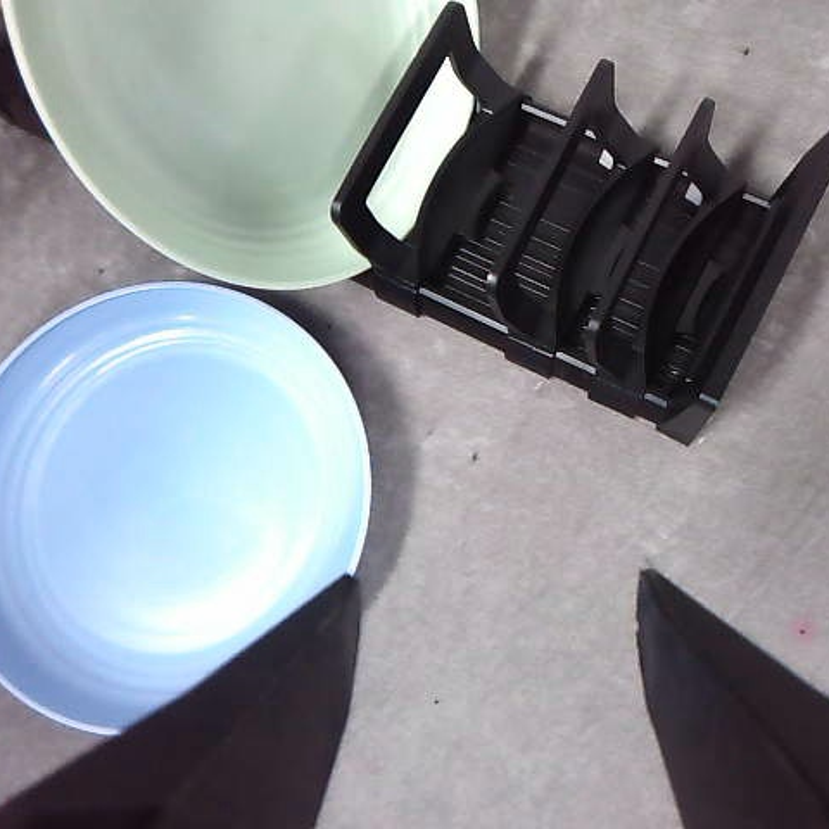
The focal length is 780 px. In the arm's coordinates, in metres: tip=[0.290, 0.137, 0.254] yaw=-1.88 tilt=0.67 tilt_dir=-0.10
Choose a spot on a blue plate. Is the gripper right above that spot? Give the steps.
Blue plate: at (145, 493)
Going straight down, the gripper lands at: (575, 623)
Offset right in the picture ≈ -0.198 m
Offset up in the picture ≈ 0.058 m
Picture right, in the arm's axes = (cos(yaw), sin(yaw)) = (cos(-1.88), sin(-1.88)) = (-0.304, -0.953)
Picture up, in the arm's axes = (-sin(yaw), cos(yaw)) = (0.953, -0.304)
Move = offset right · picture right + offset up · picture up = -0.198 · (-0.304, -0.953) + 0.058 · (0.953, -0.304) = (0.115, 0.171) m
New position = tip + move = (0.290, 0.137) + (0.115, 0.171) = (0.405, 0.308) m
Length of the move = √(0.115² + 0.171²) = 0.206 m
Lined up (within 0.02 m)? 0.206 ≥ 0.02, so no
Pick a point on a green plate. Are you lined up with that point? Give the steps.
Green plate: at (204, 123)
Going straight down, the gripper lands at: (575, 623)
Offset right in the picture ≈ -0.141 m
Offset up in the picture ≈ 0.193 m
Picture right, in the arm's axes = (cos(yaw), sin(yaw)) = (cos(-1.88), sin(-1.88)) = (-0.304, -0.953)
Picture up, in the arm's axes = (-sin(yaw), cos(yaw)) = (0.953, -0.304)
Move = offset right · picture right + offset up · picture up = -0.141 · (-0.304, -0.953) + 0.193 · (0.953, -0.304) = (0.227, 0.076) m
New position = tip + move = (0.290, 0.137) + (0.227, 0.076) = (0.517, 0.213) m
Length of the move = √(0.227² + 0.076²) = 0.239 m
Lined up (within 0.02 m)? 0.239 ≥ 0.02, so no
